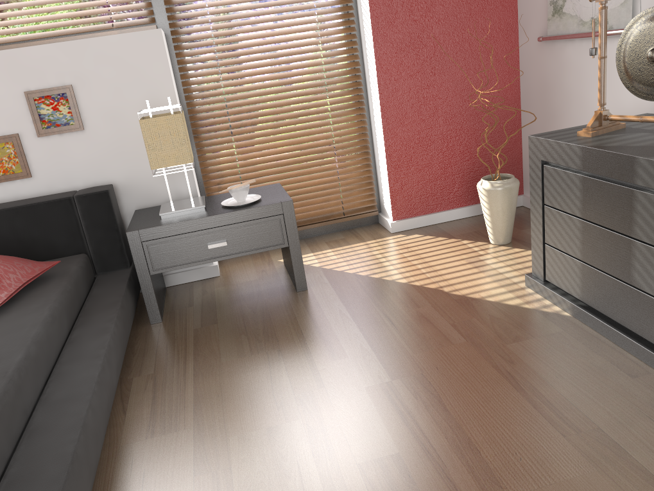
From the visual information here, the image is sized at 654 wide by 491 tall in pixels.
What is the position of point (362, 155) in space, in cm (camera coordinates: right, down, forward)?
(20, -51, 320)

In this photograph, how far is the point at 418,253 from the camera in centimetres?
281

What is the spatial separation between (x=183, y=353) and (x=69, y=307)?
0.45 metres

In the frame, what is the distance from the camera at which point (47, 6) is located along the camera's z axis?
107 inches

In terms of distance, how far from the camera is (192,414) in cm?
177

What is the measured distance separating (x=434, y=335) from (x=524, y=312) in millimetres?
354

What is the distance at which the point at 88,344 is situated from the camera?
1.92 m

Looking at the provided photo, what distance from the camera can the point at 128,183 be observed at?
2700 millimetres

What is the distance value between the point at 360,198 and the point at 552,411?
192 cm

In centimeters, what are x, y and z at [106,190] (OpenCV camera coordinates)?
(-97, -24, 251)

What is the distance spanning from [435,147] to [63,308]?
201cm

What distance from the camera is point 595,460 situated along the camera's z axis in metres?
1.35

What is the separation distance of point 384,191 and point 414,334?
4.28 ft

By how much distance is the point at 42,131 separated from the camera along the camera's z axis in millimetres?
2544

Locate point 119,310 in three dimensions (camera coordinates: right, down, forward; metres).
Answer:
(-0.79, 0.25, 2.18)

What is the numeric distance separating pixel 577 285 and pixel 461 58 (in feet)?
4.96

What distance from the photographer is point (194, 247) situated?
2413 millimetres

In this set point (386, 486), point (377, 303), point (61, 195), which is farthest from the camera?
point (61, 195)

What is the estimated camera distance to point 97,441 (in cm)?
153

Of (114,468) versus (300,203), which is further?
(300,203)

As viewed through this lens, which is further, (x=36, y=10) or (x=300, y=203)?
(x=300, y=203)

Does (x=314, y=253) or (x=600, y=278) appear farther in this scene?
(x=314, y=253)

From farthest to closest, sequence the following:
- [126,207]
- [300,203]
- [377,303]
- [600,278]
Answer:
[300,203], [126,207], [377,303], [600,278]
